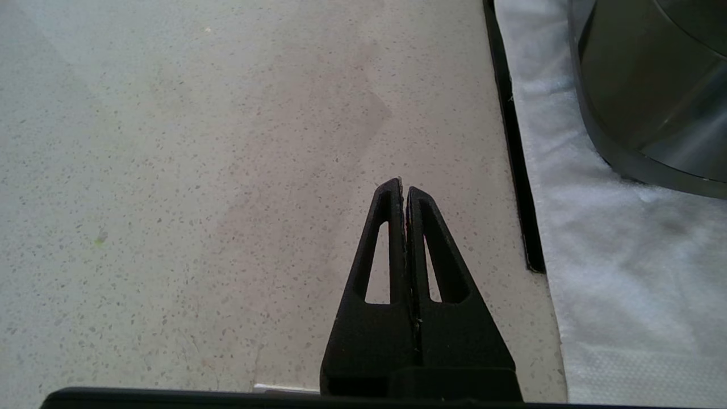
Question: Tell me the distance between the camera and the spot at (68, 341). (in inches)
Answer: Close to 10.5 inches.

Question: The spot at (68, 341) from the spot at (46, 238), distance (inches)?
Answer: Approximately 3.8 inches.

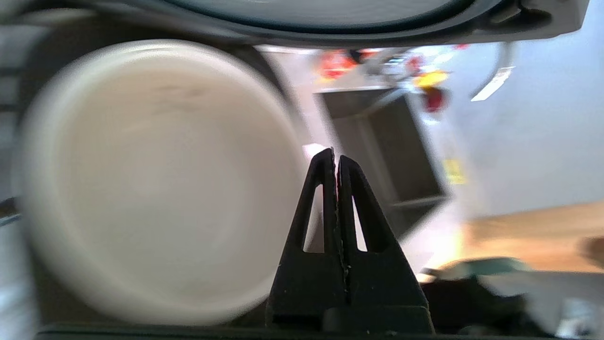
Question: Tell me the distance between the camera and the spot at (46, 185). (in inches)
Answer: Close to 8.0 inches.

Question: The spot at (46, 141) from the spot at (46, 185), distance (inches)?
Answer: Approximately 1.2 inches.

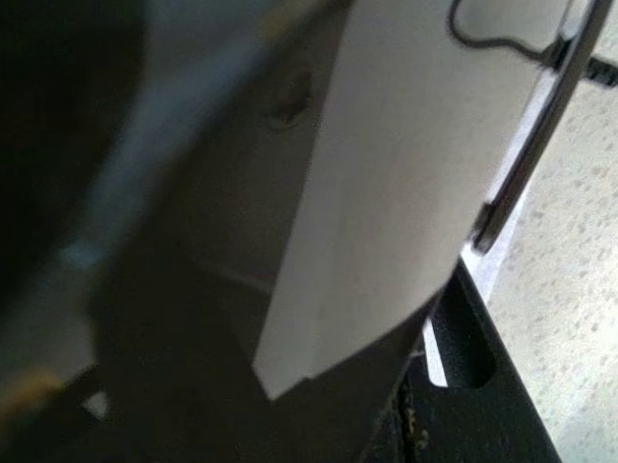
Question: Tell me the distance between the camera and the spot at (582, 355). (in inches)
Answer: Close to 14.6 inches.

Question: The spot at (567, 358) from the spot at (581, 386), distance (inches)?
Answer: Approximately 0.7 inches.

